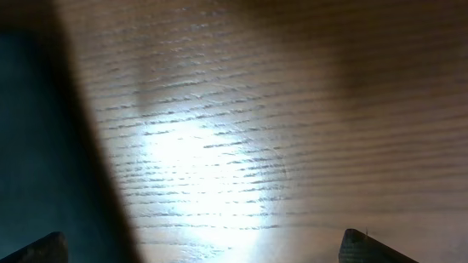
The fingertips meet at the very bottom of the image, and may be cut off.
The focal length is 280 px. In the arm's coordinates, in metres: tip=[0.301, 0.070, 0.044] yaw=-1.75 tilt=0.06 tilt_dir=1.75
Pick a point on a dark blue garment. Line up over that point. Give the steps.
Dark blue garment: pixel (14, 178)
Going straight down, the gripper lands at: (208, 170)
Gap right in the picture ≈ -0.099 m
Gap up in the picture ≈ -0.002 m
Picture right, in the arm's axes = (cos(yaw), sin(yaw)) = (cos(-1.75), sin(-1.75)) = (-0.178, -0.984)
Picture up, in the arm's axes = (-sin(yaw), cos(yaw)) = (0.984, -0.178)
Move = gap right * picture right + gap up * picture up = -0.099 * (-0.178, -0.984) + (-0.002) * (0.984, -0.178) = (0.016, 0.098) m
Goal = tip + move = (0.301, 0.070) + (0.016, 0.098) = (0.317, 0.168) m
Distance to move = sqrt(0.016^2 + 0.098^2) = 0.099 m
Lined up before moving (within 0.02 m)? 0.099 >= 0.02, so no
